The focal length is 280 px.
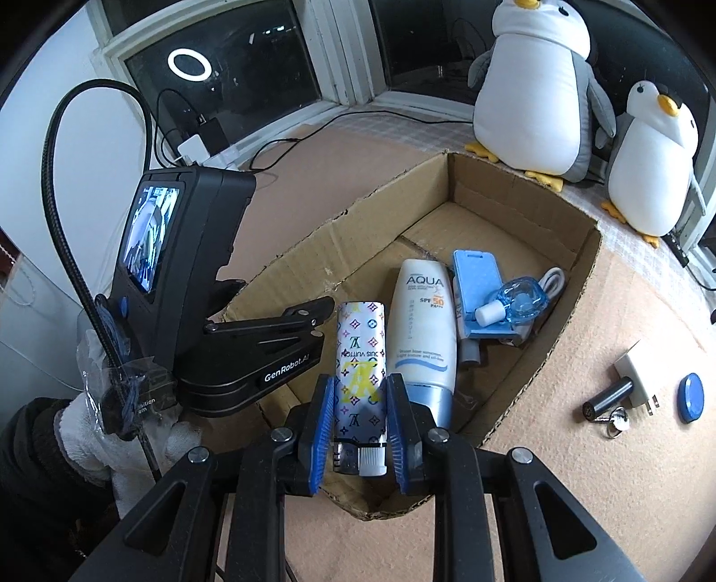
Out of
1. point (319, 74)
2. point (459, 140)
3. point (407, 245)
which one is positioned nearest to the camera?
point (407, 245)

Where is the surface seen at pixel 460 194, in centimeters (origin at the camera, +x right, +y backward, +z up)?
(10.5, -25.6, 12.2)

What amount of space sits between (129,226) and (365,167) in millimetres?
313

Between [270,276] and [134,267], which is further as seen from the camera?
[270,276]

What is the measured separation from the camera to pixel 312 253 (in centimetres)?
20.4

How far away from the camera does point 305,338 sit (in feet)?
0.494

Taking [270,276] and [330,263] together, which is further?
[330,263]

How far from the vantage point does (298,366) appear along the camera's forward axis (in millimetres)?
141

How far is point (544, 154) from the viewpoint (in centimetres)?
24.0

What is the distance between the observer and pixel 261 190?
366 mm

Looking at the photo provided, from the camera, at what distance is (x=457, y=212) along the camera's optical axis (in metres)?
0.257

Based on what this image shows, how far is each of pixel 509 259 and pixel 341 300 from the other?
6.04 inches

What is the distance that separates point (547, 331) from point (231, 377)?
0.601ft

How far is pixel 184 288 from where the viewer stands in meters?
0.084

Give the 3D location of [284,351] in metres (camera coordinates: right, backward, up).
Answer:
(-0.037, -0.133, -0.020)

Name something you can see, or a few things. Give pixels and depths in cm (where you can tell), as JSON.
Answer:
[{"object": "white AQUA tube", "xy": [423, 331], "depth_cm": 16.8}, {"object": "blue disc", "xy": [692, 396]}, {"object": "open cardboard box", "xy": [577, 287]}, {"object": "small blue bottle", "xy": [515, 305], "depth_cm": 16.4}, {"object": "white plug", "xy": [636, 376]}, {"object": "blue phone stand", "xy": [477, 287], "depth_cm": 18.5}]

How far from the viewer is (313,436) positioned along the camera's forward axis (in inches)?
3.07

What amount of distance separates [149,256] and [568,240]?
0.284m
